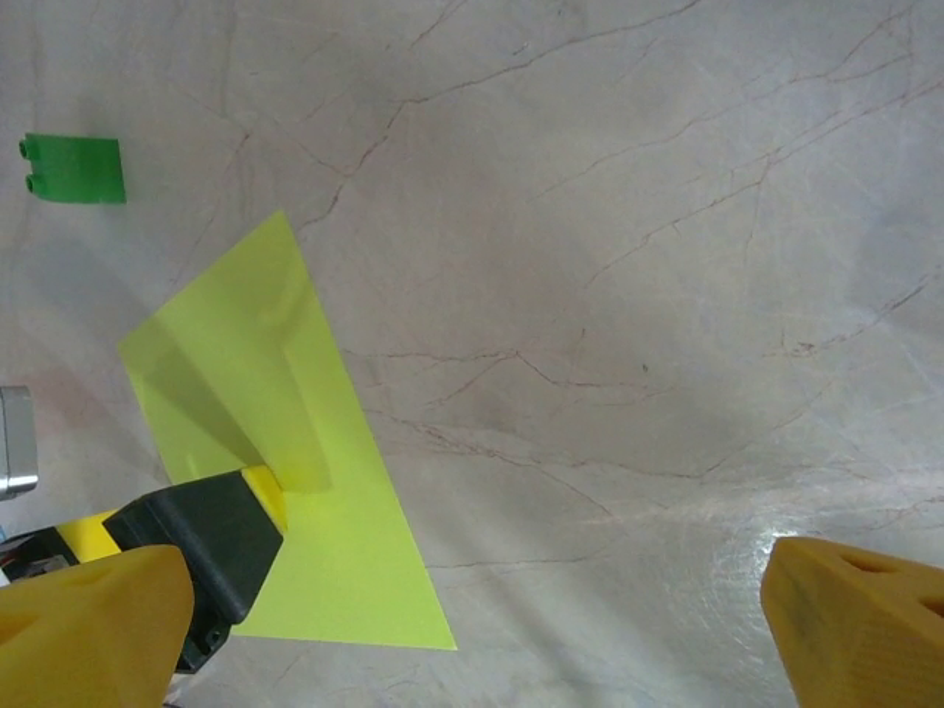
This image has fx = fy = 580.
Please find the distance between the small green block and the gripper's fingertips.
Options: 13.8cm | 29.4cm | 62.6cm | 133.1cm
29.4cm
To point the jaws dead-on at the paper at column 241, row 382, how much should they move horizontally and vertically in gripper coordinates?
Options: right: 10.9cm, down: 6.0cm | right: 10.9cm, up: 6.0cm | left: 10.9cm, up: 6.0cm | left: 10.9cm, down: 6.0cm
left: 10.9cm, down: 6.0cm
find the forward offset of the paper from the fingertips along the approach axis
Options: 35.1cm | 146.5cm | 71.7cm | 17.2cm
17.2cm
